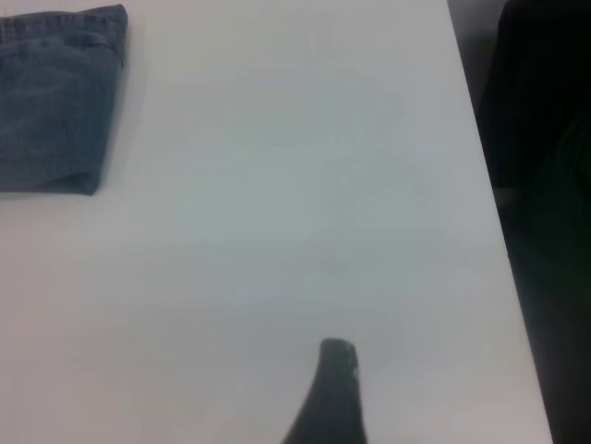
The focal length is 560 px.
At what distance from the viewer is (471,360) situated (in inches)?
16.12

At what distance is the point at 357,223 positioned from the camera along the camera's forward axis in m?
0.472

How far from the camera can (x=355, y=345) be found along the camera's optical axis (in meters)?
0.415

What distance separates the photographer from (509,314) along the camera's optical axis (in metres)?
0.428

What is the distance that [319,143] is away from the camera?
0.518 metres

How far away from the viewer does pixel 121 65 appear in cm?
56.3

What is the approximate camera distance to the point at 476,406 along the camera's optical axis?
392 mm

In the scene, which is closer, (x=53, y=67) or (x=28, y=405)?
(x=28, y=405)

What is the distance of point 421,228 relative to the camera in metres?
0.470

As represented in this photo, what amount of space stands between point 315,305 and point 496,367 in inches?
5.40

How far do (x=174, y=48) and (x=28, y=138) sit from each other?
17.8cm

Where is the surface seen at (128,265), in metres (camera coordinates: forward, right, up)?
(0.452, -0.130, -0.030)

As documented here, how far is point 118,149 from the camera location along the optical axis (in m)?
0.516

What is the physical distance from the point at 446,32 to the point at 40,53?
1.354 ft

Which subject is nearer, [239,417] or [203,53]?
[239,417]

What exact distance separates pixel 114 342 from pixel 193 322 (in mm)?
59

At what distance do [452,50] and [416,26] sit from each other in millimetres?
51

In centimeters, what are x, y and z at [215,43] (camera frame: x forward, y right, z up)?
(59.3, -7.9, 19.3)

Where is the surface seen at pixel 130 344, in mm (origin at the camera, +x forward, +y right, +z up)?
(417, -118, -87)

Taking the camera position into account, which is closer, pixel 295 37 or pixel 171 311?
pixel 171 311

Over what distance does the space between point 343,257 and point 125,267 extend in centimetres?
17.6
